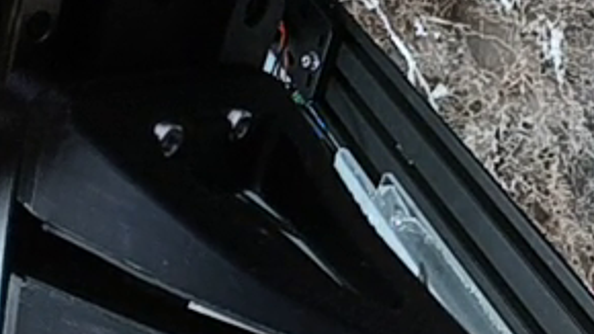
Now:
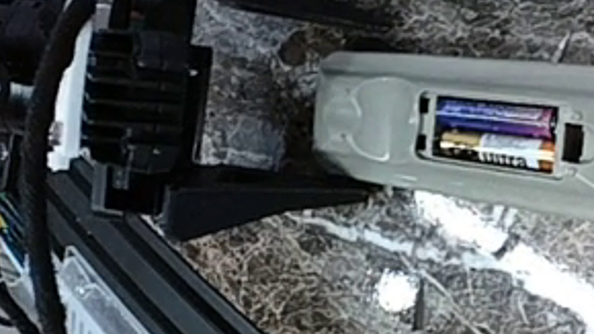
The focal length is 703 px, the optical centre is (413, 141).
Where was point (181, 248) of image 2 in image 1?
[527, 208]
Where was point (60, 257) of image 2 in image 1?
[374, 181]
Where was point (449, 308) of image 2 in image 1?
out of view
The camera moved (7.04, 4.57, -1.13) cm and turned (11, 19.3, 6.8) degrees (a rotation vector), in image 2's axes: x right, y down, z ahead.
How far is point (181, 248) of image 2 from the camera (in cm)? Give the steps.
Match in image 1: (527, 208)
Lens distortion: too large to triangulate
Depth by eye ≈ 35.5 cm
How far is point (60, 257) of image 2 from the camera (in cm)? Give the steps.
Match in image 1: (374, 181)
Lens distortion: too large to triangulate
Depth by eye ≈ 43.4 cm
